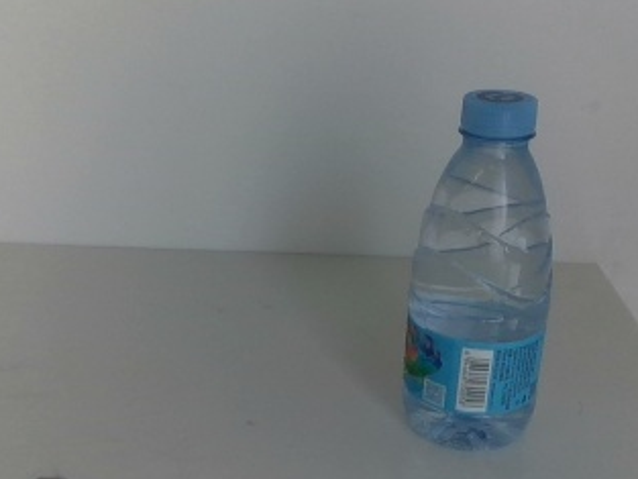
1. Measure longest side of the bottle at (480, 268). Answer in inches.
6.6in
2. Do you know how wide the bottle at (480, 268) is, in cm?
6.3cm
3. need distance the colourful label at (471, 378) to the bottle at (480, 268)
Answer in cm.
5.3cm
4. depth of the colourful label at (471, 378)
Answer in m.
0.424m
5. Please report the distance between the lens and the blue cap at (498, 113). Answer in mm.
384mm
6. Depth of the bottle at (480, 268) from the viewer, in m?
0.407m
